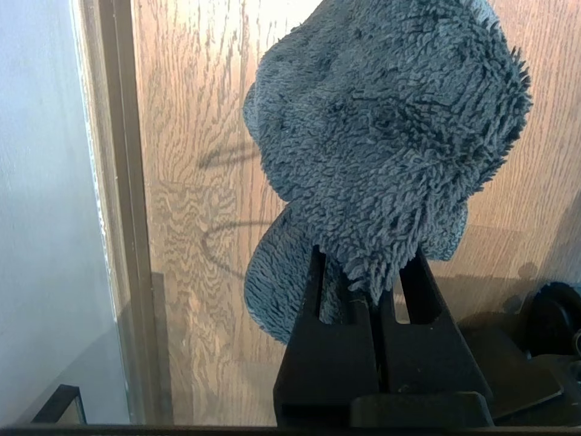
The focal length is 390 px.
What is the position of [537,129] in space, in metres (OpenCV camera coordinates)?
(0.291, -0.104, 0.442)

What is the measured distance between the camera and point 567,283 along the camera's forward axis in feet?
1.59

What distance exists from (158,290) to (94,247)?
0.513 feet

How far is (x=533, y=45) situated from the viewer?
15.85 inches

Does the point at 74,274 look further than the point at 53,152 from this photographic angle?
Yes

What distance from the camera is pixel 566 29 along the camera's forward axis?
0.39 metres

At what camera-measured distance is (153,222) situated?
1.776ft

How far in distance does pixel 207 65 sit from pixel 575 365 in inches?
19.45

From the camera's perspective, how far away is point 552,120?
1.424 feet

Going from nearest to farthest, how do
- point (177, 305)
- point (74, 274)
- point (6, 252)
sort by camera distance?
1. point (6, 252)
2. point (74, 274)
3. point (177, 305)

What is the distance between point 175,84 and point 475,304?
1.628 feet

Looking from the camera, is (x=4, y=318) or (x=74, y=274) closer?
(x=4, y=318)

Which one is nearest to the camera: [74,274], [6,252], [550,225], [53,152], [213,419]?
[6,252]

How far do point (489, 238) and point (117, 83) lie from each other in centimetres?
48.0

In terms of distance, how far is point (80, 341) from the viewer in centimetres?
45.9

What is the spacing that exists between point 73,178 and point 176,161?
12.5 centimetres

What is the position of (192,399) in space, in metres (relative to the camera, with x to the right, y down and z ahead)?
(-0.168, 0.312, 0.690)

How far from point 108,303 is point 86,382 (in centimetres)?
9.2

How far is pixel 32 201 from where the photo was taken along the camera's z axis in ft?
1.15

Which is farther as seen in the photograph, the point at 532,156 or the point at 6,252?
the point at 532,156

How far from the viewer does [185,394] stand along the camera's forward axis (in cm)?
68.5

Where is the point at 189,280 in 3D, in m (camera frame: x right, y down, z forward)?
(-0.144, 0.089, 0.580)

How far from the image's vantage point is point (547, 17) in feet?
1.28
